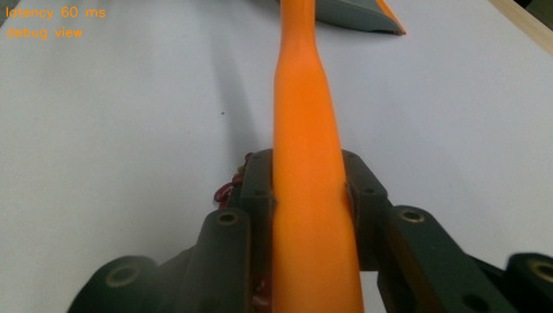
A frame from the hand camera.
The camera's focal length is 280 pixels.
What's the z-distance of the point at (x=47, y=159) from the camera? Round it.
Its depth is about 6in.
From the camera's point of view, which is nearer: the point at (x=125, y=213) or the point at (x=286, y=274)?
The point at (x=286, y=274) is closest.
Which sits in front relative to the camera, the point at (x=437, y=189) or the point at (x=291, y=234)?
The point at (x=291, y=234) is closer.
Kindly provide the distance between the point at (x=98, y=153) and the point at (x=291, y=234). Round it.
Straight line: 5in.
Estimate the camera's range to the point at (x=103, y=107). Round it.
The depth is 7in.
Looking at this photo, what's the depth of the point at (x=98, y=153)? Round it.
It's 6in away.
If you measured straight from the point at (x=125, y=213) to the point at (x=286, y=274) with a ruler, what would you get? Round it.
I get 4in.
